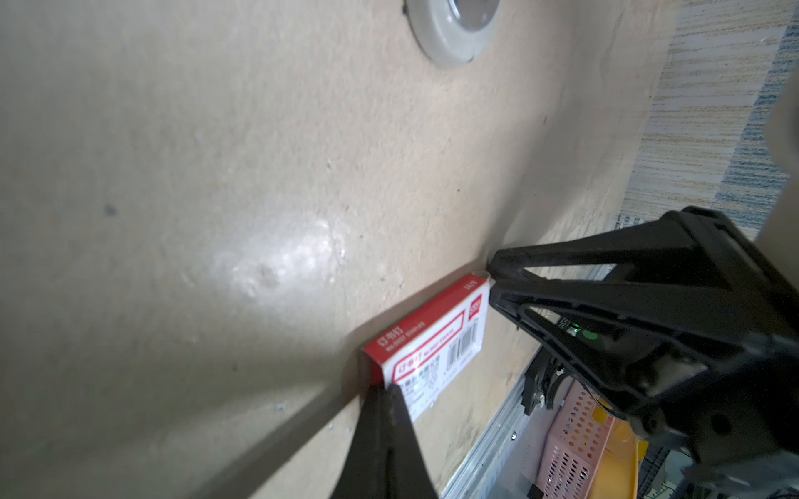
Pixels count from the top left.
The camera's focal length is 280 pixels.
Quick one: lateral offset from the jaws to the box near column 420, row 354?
0.014m right
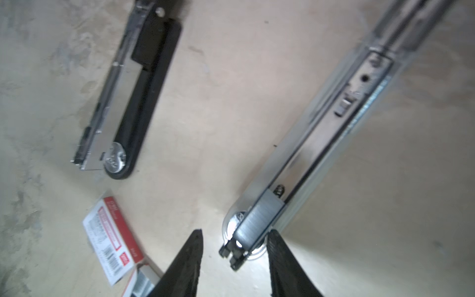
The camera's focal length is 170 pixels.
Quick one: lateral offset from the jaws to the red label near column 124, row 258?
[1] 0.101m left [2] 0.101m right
[1] 0.101m left
